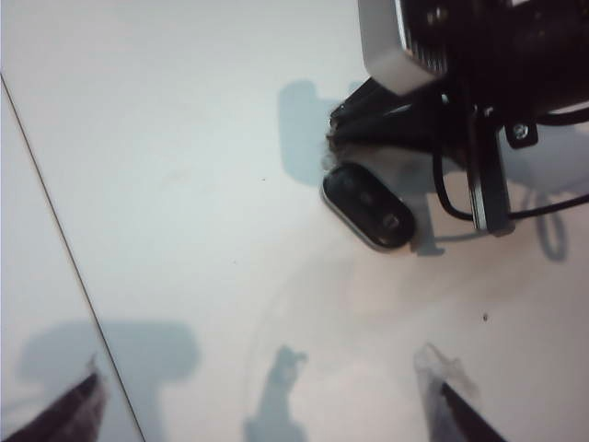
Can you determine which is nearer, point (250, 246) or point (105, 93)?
point (250, 246)

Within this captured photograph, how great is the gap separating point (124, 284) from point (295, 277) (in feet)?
0.33

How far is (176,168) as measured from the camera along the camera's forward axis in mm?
270

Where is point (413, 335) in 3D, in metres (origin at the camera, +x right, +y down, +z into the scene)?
(0.067, 0.069, 0.254)

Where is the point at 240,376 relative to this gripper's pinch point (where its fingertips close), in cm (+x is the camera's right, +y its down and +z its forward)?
(-2.5, 4.7, 13.7)

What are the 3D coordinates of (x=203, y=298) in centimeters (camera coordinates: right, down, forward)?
(-5.7, 4.5, 24.4)

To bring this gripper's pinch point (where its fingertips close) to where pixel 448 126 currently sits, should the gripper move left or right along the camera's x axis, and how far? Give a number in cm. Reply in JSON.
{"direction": "right", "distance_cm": 8.3}

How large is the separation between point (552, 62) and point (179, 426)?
24.7 cm

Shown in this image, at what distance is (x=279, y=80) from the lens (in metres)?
0.31

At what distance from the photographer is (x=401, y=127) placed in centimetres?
24.2

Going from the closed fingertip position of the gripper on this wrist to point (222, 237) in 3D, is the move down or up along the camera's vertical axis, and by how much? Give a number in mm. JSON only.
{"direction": "up", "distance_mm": 29}

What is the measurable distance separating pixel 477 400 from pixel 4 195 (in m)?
0.30

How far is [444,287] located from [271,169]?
0.14 metres

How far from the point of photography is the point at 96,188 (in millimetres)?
258

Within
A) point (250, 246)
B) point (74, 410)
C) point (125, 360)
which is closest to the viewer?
point (74, 410)

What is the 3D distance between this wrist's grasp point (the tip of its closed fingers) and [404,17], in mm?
138

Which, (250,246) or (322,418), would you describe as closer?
(322,418)

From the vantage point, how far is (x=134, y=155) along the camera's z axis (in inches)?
10.61

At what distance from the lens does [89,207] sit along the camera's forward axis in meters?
0.25

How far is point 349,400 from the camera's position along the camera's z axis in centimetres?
23.6

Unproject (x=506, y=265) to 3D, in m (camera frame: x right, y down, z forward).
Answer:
(0.136, 0.029, 0.279)

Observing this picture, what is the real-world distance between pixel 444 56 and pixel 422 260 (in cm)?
13.5

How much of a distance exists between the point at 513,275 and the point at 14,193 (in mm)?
317

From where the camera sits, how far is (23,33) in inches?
11.38

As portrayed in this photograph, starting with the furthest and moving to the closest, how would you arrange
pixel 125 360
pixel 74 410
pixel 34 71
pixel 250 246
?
pixel 34 71, pixel 250 246, pixel 125 360, pixel 74 410

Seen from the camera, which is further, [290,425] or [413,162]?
[413,162]

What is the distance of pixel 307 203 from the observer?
0.28 meters
